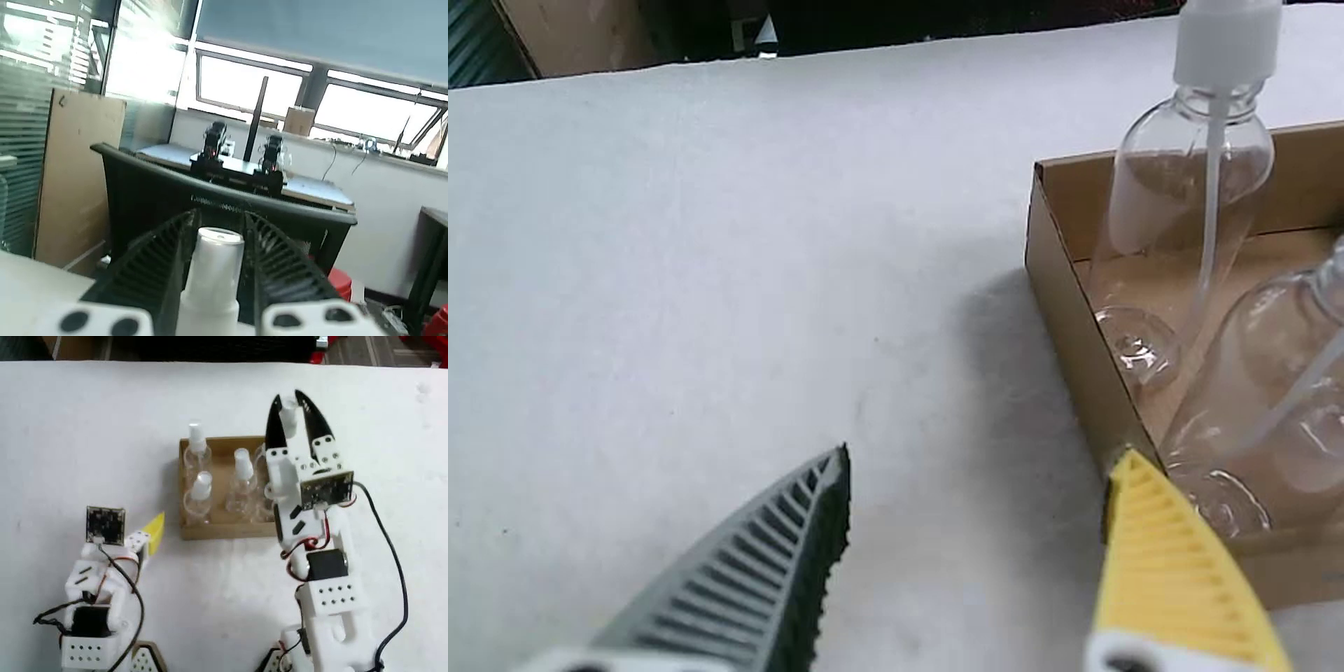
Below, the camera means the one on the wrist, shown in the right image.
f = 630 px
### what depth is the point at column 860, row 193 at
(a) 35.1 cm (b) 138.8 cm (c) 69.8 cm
(a)

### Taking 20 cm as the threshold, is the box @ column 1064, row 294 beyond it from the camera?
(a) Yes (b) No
(a)

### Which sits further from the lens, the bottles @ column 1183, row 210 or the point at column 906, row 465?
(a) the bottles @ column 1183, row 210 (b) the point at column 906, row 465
(b)

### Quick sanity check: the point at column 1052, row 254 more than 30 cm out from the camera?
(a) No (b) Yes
(a)

